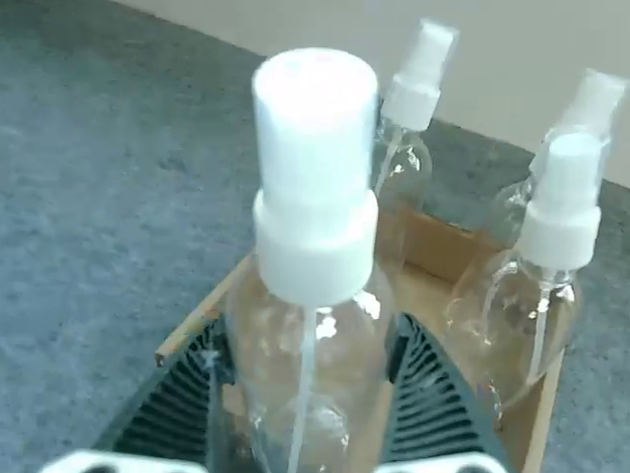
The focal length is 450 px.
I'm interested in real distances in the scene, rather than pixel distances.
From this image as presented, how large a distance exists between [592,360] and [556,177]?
16.9 centimetres

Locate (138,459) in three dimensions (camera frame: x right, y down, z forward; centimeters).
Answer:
(-2.8, 3.5, 7.2)

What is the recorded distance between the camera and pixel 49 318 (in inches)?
9.69

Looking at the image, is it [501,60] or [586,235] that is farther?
[501,60]

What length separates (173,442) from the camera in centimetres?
8.0

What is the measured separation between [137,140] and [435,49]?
0.864 feet

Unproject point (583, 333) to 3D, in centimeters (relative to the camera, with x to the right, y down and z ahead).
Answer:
(15.9, 5.8, 26.6)

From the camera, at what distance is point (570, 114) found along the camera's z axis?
6.94 inches

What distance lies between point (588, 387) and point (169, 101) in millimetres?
385

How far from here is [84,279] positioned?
0.874ft

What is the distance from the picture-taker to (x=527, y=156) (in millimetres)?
398

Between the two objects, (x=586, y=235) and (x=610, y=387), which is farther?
(x=610, y=387)

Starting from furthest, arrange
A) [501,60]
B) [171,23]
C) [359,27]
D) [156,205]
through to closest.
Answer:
[171,23] > [359,27] > [501,60] > [156,205]

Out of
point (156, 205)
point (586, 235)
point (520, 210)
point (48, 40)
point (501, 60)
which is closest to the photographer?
point (586, 235)

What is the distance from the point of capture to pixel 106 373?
22.6 cm

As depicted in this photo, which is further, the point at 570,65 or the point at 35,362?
the point at 570,65

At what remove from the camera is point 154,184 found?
0.331 metres

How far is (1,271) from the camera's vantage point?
266 millimetres

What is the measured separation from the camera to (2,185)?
1.045 ft

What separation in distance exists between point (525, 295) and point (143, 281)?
206 mm

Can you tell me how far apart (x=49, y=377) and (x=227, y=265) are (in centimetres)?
10.8

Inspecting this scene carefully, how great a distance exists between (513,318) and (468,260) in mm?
96

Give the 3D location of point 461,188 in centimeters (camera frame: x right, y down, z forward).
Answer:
(11.6, -3.8, 35.7)
